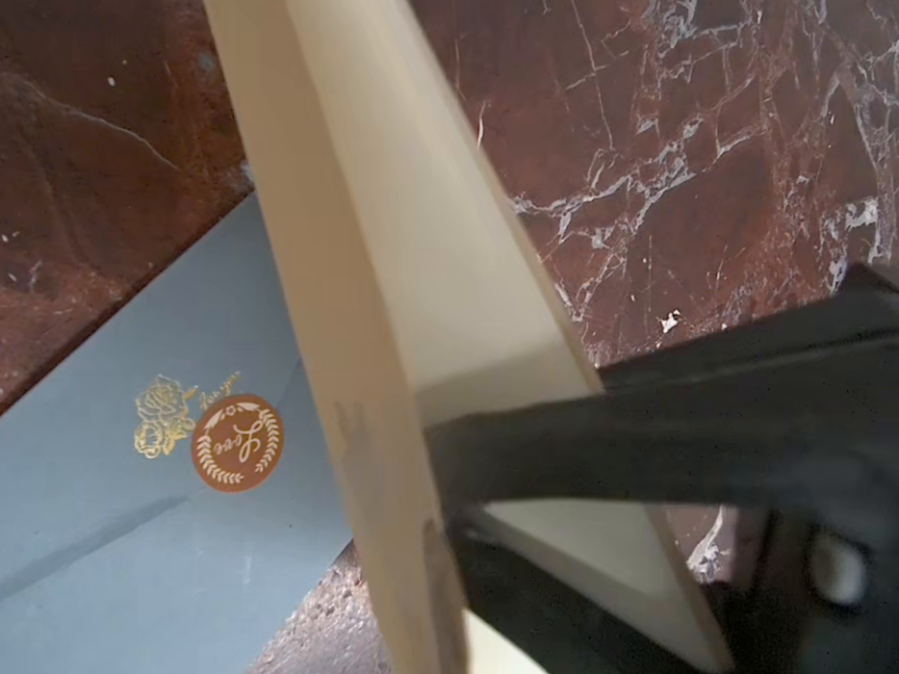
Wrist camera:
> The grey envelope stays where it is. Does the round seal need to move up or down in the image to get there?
down
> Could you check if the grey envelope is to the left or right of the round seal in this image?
left
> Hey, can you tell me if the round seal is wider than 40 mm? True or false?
false
